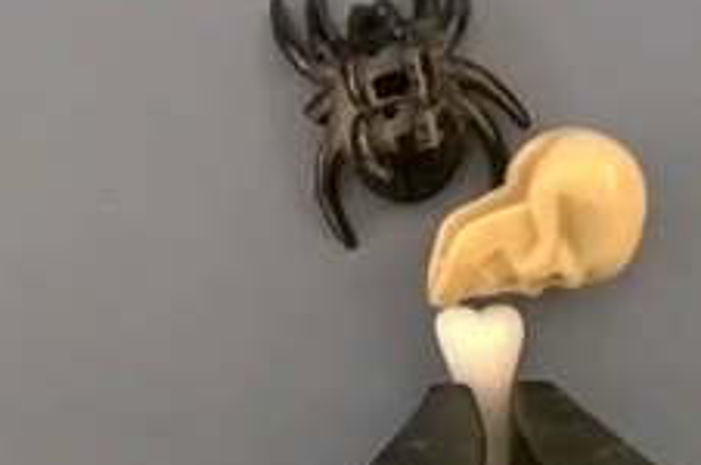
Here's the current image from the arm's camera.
Input: If I stand where the camera is, which way do I move my hand to go from the black spider at (401, 100) to the skull at (547, 234), right or left?
Output: Right
Input: After a vertical flip (top swapped with bottom), which half of the image would the skull at (547, 234) be in, left or right?
Output: Right
Input: Cropping slivers off the image's upper edge, which object is lost sooner, the skull at (547, 234) or the black spider at (401, 100)?
Output: The black spider
